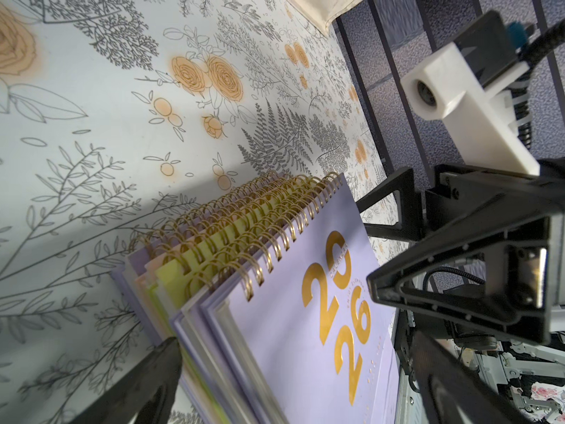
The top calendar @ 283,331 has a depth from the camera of 10.5 cm.
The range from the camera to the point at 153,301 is 10.8 cm.
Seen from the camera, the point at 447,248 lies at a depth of 11.1 cm.
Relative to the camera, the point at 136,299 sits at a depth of 11.8 cm.
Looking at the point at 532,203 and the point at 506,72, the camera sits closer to the point at 532,203.
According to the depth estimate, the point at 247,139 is 22.4 cm from the camera.
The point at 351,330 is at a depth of 15.8 cm.
